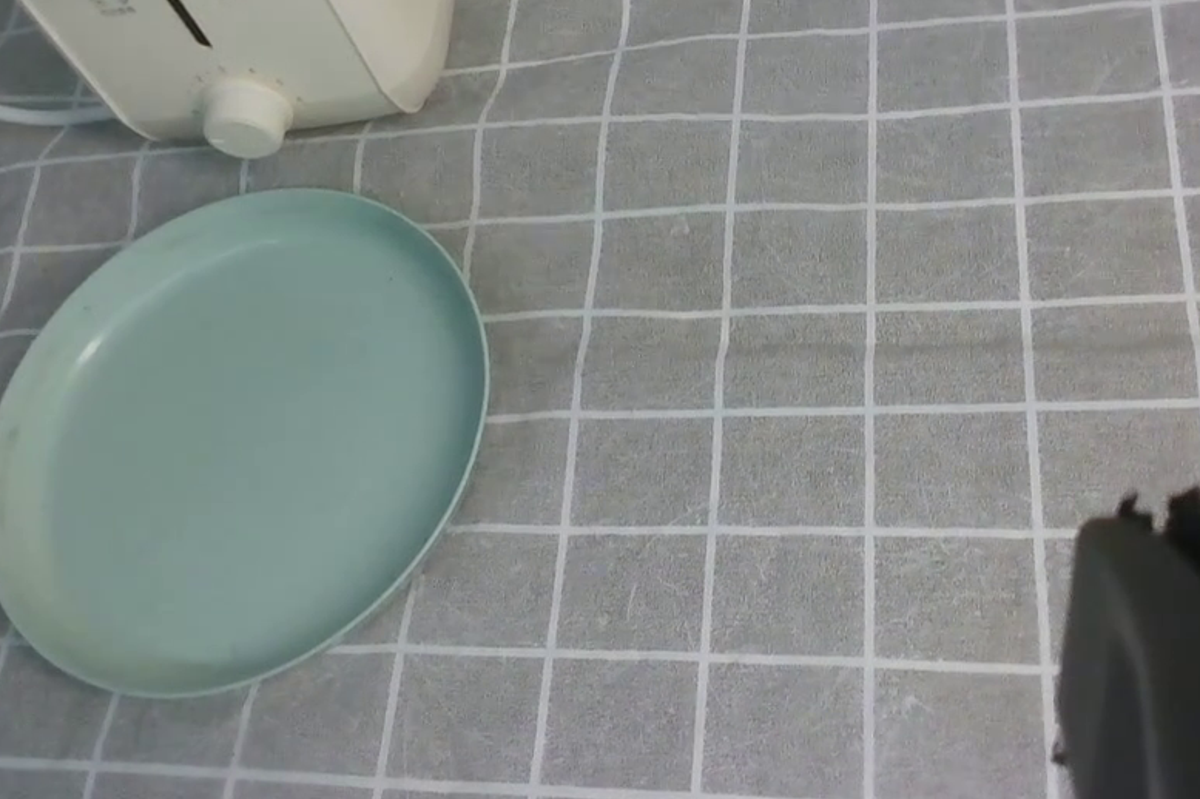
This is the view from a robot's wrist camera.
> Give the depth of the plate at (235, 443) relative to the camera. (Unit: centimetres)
50.5
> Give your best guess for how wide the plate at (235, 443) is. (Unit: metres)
0.193
